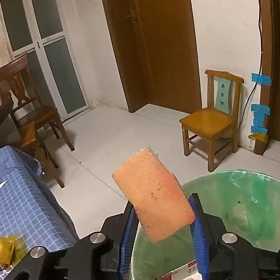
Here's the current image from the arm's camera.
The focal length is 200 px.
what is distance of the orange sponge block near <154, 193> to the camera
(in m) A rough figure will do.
The camera is 0.10 m from the orange sponge block near <154, 193>.
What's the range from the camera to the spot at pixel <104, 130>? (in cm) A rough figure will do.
Roughly 182 cm.
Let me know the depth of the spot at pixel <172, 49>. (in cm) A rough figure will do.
The camera is 144 cm from the spot at pixel <172, 49>.
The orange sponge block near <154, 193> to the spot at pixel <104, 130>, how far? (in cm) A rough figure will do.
Somewhere around 175 cm.
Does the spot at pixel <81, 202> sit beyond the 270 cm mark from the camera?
nope
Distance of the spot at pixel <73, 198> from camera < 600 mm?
nope
